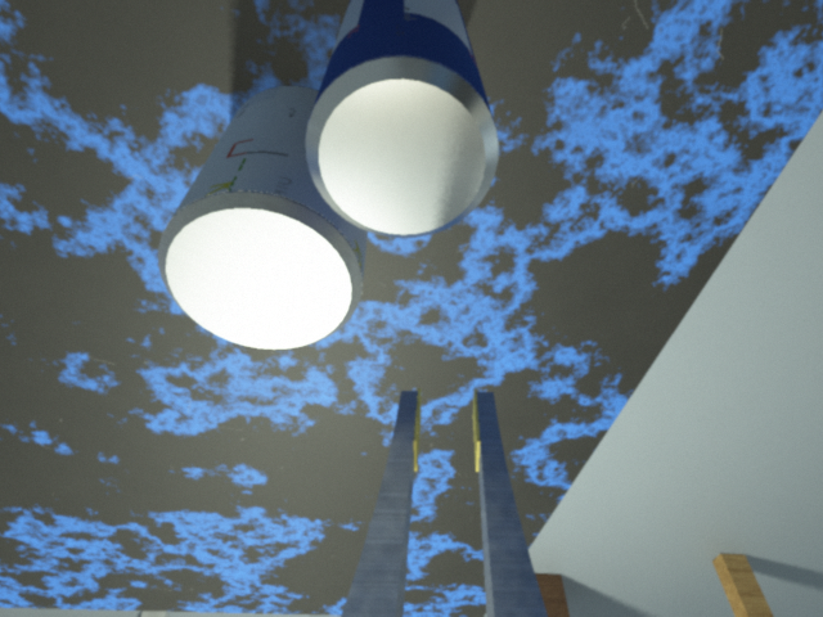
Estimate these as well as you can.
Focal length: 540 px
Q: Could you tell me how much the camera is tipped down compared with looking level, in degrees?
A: 49
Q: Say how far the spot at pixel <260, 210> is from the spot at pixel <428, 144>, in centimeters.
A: 6.9
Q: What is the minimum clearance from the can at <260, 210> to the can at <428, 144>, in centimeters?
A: 1.8
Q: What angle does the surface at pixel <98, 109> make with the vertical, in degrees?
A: 90
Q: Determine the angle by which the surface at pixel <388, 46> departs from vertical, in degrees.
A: 0
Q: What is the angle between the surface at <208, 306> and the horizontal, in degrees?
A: 0
